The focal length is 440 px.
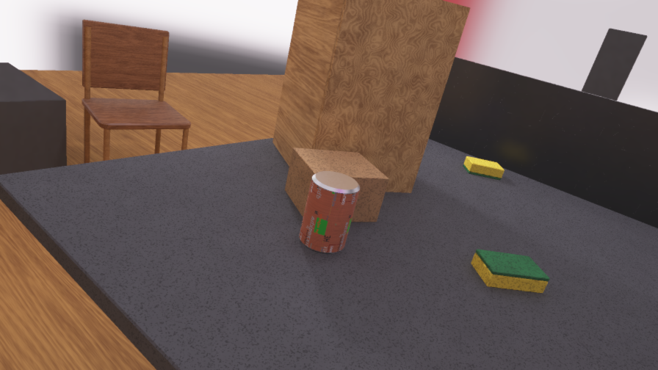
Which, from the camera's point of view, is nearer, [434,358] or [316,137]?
[434,358]

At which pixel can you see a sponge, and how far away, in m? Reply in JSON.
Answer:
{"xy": [483, 168], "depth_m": 1.213}

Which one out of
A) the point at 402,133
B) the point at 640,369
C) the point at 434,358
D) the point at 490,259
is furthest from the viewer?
the point at 402,133

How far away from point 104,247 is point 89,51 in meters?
2.007

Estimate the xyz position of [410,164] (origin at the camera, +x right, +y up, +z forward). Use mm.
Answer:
(176, 45, 951)

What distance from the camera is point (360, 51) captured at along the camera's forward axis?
79.8 centimetres

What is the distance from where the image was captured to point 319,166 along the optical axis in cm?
75.8

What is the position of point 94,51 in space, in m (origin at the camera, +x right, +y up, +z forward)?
(-1.185, 0.677, 2.217)

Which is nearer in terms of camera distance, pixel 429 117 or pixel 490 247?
pixel 490 247

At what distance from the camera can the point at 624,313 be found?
0.706 meters

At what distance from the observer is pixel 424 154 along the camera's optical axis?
1301 mm

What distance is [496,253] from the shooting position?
28.87 inches

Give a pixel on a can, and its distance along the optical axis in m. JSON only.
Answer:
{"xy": [328, 211], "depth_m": 0.639}

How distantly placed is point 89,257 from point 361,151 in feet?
1.730

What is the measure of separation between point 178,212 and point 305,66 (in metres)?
0.408

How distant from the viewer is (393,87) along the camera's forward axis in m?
0.854

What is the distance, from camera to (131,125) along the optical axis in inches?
82.40

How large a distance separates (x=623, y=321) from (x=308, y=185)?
537 mm

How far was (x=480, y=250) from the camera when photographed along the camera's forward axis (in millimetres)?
730
